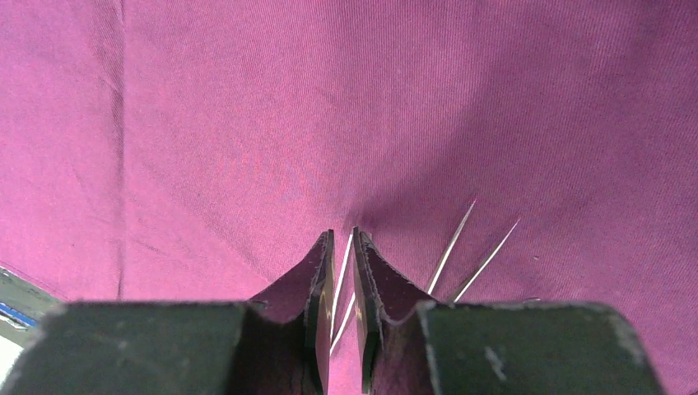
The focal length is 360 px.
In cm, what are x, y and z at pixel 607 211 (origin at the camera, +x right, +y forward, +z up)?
(9.0, 12.1, -0.4)

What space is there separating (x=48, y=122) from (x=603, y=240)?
0.849 feet

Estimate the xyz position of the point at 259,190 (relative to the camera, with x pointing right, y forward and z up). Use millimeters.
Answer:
(-40, 163, 4)

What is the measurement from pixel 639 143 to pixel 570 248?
42 millimetres

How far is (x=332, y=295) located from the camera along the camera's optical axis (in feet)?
0.45

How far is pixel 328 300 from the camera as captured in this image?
121 millimetres

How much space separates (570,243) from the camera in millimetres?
130

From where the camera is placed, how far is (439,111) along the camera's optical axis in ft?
0.40

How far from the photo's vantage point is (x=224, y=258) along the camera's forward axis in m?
0.19

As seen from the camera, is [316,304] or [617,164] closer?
[316,304]

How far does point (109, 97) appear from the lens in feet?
0.53

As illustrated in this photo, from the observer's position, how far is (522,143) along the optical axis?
0.392ft

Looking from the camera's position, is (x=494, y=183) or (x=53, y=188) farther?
(x=53, y=188)

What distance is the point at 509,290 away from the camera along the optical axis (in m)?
0.15

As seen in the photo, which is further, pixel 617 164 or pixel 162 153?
pixel 162 153

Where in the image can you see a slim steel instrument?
(340, 276)

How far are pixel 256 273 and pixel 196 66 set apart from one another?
0.345 ft

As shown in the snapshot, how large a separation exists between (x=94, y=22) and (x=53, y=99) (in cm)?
5.4
